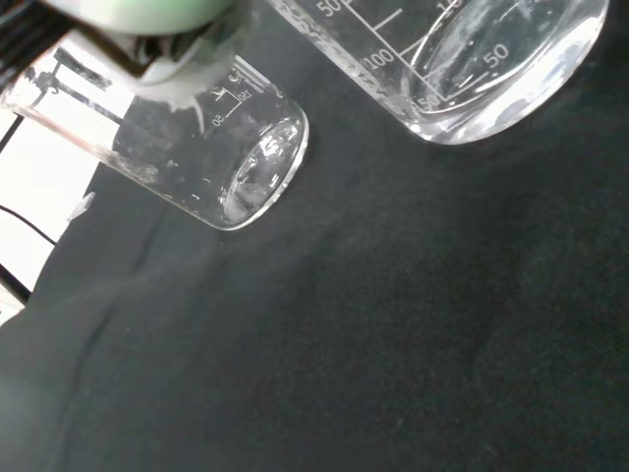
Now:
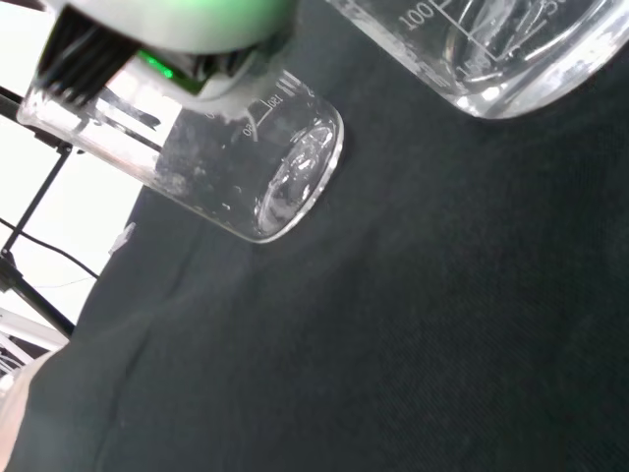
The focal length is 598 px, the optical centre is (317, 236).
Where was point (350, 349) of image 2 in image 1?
[306, 338]
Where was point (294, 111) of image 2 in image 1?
[261, 107]
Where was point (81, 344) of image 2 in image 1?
[38, 311]
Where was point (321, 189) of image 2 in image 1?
[285, 185]
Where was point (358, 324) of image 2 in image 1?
[314, 317]
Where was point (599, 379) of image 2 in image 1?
[505, 379]
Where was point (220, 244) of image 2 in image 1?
[185, 226]
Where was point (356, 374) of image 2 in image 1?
[311, 361]
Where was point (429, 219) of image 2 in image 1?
[381, 228]
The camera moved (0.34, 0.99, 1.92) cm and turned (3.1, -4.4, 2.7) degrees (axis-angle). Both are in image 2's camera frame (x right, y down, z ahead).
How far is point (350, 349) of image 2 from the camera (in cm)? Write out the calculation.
In image 1: (306, 338)
Lens distortion: small
Corrected for the turn = (306, 338) rotated by (-3.1, 4.4, -2.7) degrees = (358, 371)
Shift in y = 371 - 349 = 22 px
Pixels from centre = 371 - 236 = 135 px
Depth = (focal length * move down - pixels from centre * move ahead) / shift = (598 * 0.99 - 135 * 1.92) / 22 = (592.02 - 259.2) / 22 = 332.82 / 22 = 15.1 cm
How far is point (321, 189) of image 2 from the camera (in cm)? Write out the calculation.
In image 1: (285, 185)
Lens distortion: small
Corrected for the turn = (285, 185) rotated by (-3.1, 4.4, -2.7) degrees = (329, 218)
Shift in y = 218 - 189 = 29 px
Pixels from centre = 218 - 236 = -18 px
Depth = (focal length * move down - pixels from centre * move ahead) / shift = (598 * 0.99 - (-18) * 1.92) / 29 = (592.02 - (-34.56)) / 29 = 626.58 / 29 = 21.6 cm
